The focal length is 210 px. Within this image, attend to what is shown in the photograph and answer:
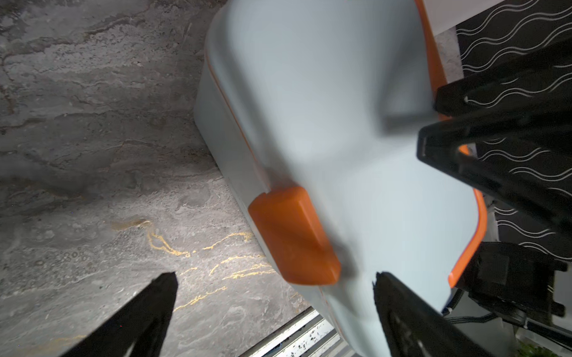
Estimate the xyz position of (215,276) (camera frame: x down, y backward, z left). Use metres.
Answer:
(0.097, -0.224, 0.075)

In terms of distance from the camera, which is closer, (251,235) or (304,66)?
(304,66)

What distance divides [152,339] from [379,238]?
0.365ft

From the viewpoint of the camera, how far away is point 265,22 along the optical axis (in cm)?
8.3

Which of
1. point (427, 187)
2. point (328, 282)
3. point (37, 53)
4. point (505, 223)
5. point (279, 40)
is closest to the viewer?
point (279, 40)

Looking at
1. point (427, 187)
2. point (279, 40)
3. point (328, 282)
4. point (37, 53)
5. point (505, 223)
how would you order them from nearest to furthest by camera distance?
point (279, 40), point (328, 282), point (427, 187), point (37, 53), point (505, 223)

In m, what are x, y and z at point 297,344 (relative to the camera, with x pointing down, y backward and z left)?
(0.194, -0.273, -0.013)

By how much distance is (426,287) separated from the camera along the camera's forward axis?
0.136 m

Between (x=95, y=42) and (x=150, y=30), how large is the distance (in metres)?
0.047

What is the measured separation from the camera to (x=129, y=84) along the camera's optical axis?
7.29 inches

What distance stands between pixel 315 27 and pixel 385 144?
6.4 cm

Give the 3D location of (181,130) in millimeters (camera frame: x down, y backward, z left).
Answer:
(-46, -207, 107)

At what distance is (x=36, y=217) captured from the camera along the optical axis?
157 mm

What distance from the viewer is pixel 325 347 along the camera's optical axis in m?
0.294

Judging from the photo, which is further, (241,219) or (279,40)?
(241,219)

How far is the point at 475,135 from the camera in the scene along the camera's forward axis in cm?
8.5

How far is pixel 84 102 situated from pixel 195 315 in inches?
8.36

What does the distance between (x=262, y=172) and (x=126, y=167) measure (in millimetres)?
155

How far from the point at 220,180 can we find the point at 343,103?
165 mm

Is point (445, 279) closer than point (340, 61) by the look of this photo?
No

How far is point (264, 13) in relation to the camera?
0.272ft

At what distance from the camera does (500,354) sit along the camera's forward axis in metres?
0.536

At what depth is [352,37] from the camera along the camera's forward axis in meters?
0.100
